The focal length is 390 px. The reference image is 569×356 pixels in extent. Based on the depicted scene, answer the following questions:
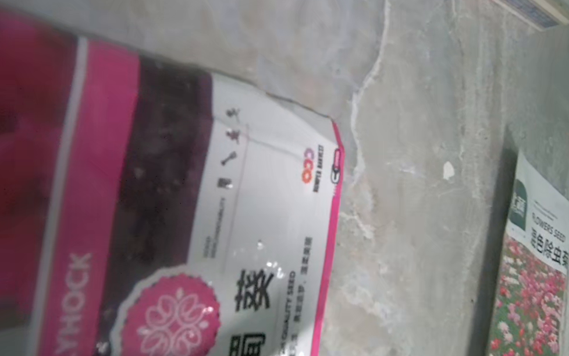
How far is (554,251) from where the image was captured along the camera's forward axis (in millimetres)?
228

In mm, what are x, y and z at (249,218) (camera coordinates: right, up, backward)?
(-9, -10, -105)

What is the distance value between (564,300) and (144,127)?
0.909ft

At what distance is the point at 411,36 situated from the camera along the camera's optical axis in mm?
146

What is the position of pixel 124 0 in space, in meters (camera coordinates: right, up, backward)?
(-0.034, 0.036, -0.088)

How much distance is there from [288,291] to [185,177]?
4.2 centimetres

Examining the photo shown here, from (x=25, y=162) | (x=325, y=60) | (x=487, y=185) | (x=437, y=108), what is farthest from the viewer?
(x=487, y=185)

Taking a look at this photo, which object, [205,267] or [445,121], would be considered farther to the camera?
[445,121]

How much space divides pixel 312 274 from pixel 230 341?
0.029 meters

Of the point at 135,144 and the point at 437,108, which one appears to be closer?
the point at 135,144

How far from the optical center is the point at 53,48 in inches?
3.19

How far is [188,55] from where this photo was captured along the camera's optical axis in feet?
0.315

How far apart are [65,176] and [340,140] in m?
0.075

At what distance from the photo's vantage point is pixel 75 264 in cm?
8.2

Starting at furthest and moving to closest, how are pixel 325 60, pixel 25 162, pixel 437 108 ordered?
pixel 437 108 → pixel 325 60 → pixel 25 162

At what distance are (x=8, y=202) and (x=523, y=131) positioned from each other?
224mm

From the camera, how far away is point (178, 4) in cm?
9.5

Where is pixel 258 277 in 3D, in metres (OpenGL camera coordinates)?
(-0.006, -0.025, -0.106)

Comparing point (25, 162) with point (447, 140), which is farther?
point (447, 140)

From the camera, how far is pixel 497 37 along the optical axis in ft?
0.611

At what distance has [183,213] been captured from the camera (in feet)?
0.310

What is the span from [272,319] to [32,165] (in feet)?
0.214

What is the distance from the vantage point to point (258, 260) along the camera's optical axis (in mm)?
106
